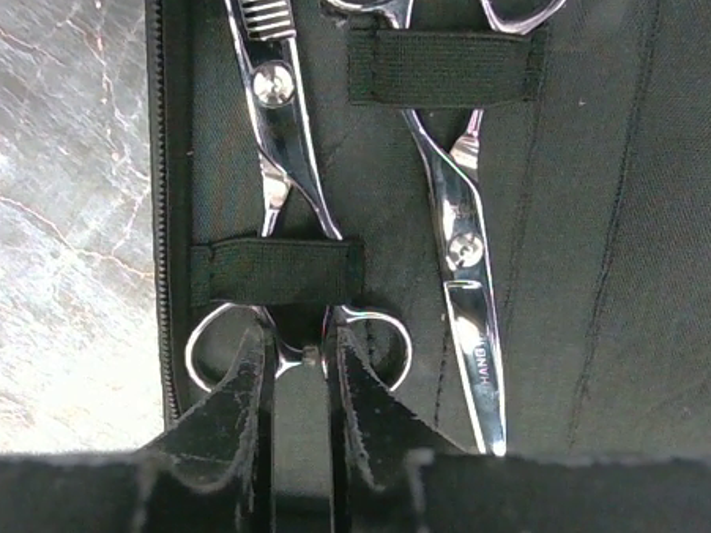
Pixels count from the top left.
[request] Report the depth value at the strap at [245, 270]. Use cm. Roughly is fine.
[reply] 14 cm
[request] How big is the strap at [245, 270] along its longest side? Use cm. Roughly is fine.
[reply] 4 cm
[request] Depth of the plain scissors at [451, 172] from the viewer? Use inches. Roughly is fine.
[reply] 5 in
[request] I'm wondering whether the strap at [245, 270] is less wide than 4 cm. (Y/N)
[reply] Y
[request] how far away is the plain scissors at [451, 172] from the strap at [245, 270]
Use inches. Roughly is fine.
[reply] 2 in
